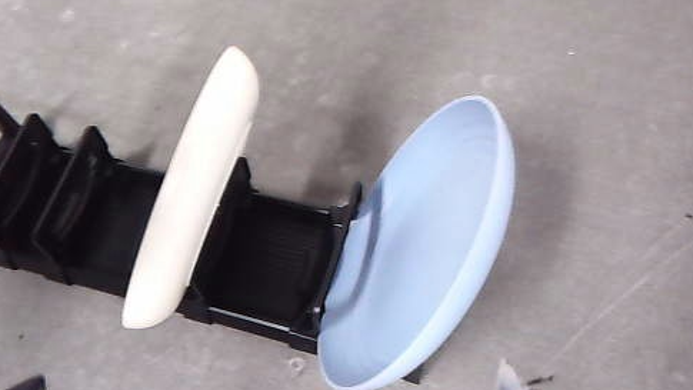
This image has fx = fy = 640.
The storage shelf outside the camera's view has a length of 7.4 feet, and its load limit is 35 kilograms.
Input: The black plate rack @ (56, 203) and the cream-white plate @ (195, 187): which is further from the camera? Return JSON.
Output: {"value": "black plate rack"}
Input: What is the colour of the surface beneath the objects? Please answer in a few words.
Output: It is grey.
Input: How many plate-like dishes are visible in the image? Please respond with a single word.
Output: Two
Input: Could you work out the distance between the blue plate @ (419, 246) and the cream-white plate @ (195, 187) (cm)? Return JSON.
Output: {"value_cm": 16.7}
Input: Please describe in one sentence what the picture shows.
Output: A cream-white plate and a light blue plate stand in a black rack on a grey, lightly marked surface.
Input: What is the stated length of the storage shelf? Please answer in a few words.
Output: 7.4 feet
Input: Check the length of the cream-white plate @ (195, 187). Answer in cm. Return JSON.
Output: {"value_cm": 17.7}
